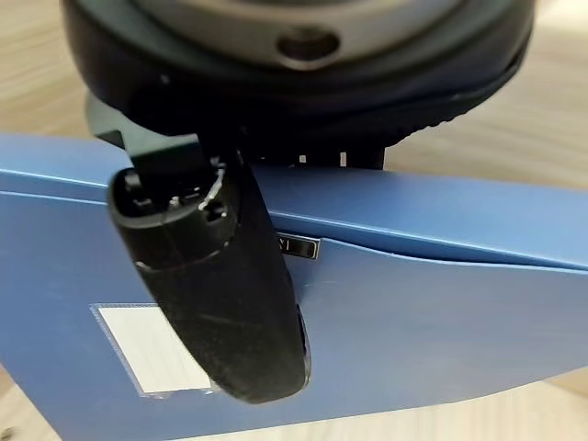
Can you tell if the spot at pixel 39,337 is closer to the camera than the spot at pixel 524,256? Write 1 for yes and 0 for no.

0

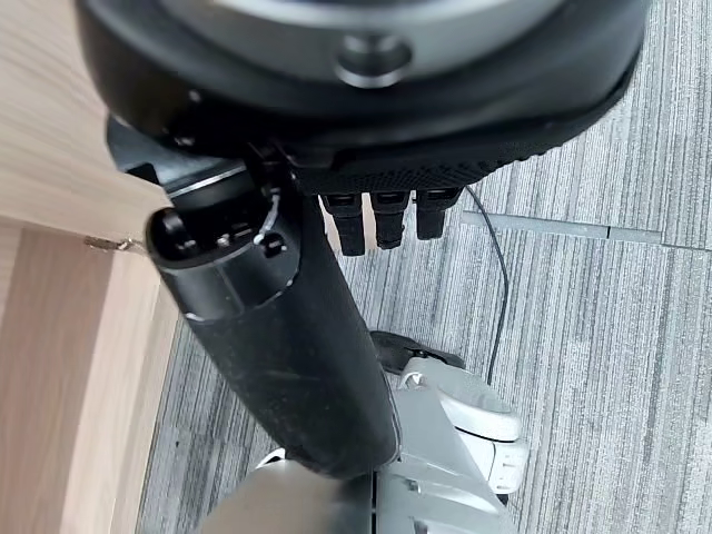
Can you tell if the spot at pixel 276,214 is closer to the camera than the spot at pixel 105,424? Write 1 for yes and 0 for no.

1

